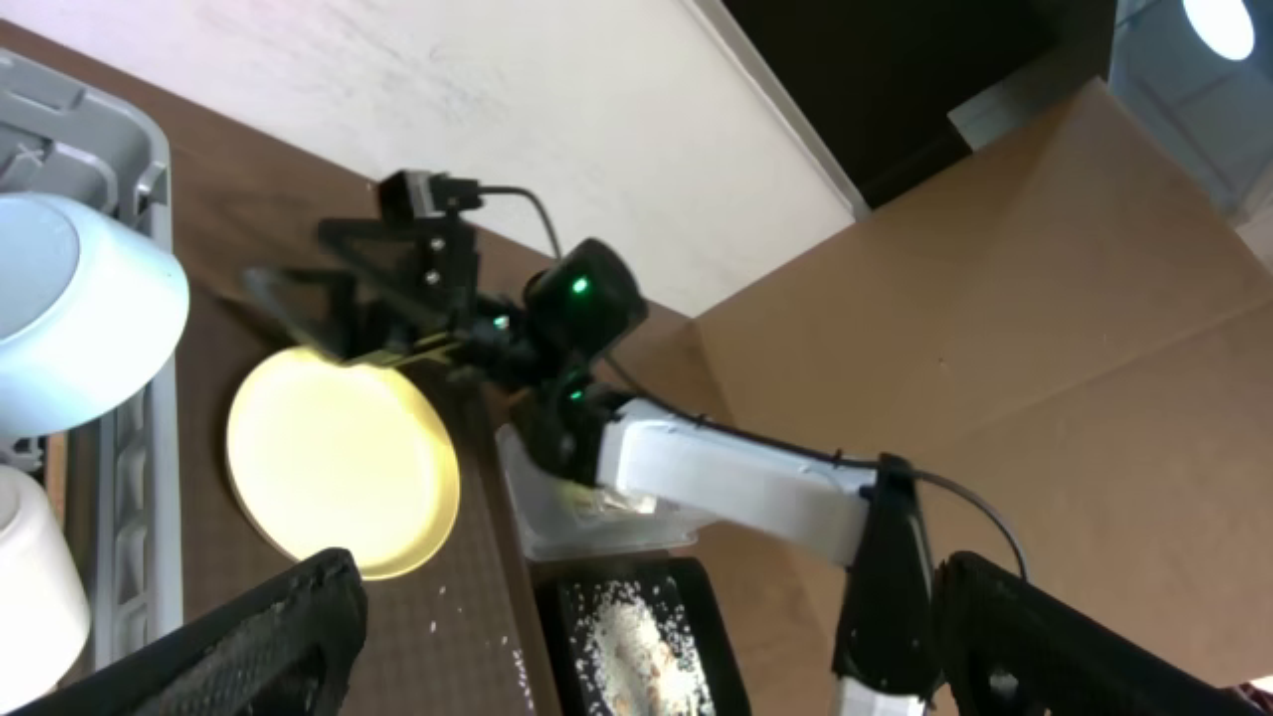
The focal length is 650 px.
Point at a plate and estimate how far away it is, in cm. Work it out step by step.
Location: (339, 440)
Endpoints: (226, 436), (458, 494)
Size in the image = √((458 − 226)² + (494 − 436)²) = 239 px
Physical size ≈ 17.7 cm
Depth = focal length × physical size / size in the image = 650 × 17.7 / 239 = 48.1 cm
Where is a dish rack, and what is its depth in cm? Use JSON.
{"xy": [82, 146], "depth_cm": 37.7}
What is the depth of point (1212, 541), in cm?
81.9
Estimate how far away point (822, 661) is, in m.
0.993
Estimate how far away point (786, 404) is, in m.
1.148
